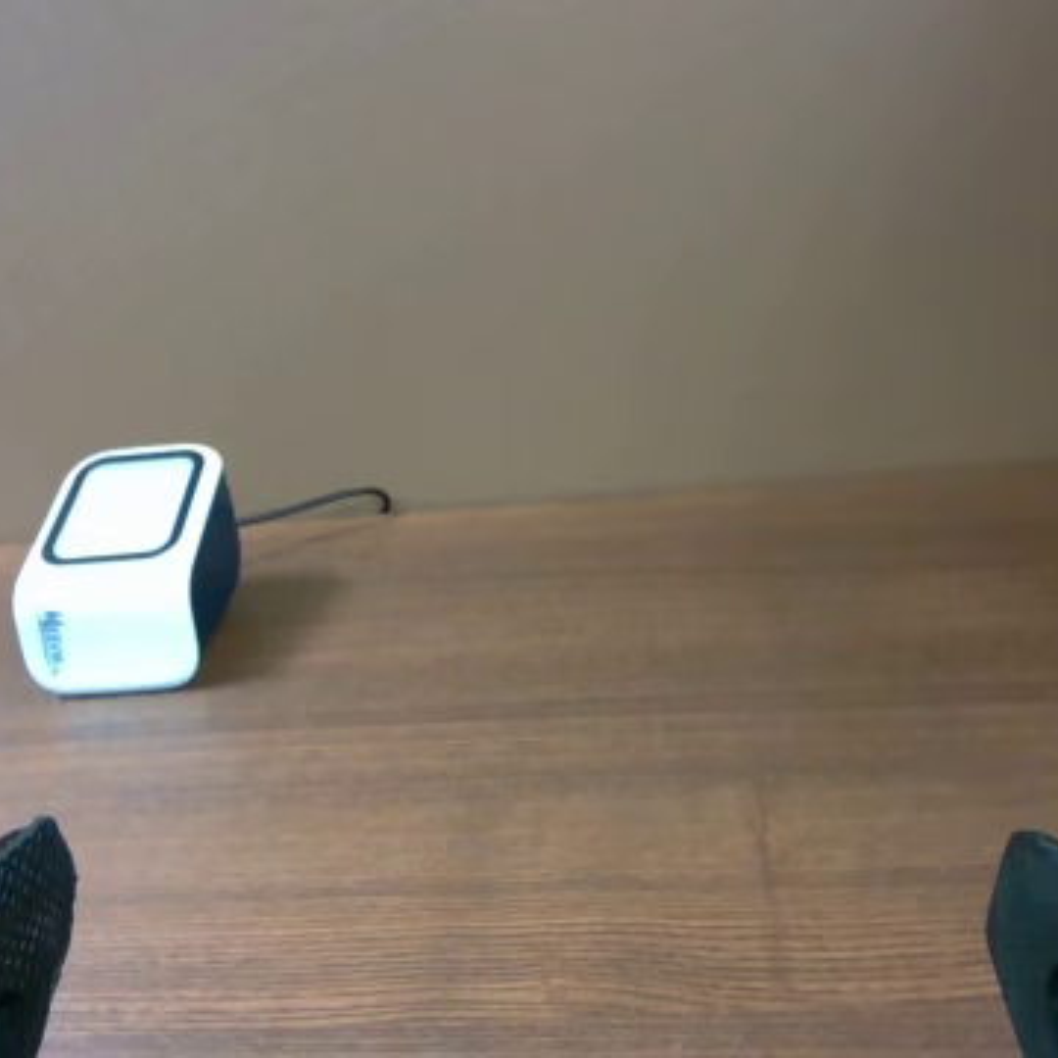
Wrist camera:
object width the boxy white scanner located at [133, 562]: 10.8 cm.
